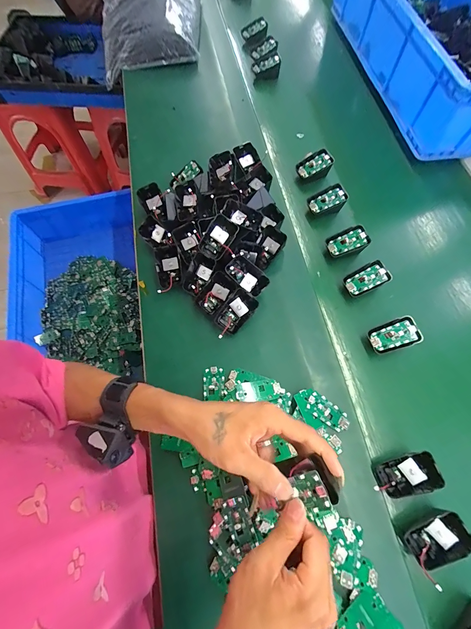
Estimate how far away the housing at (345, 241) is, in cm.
52.0
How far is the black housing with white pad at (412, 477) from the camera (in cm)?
37.2
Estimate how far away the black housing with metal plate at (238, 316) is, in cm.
46.0
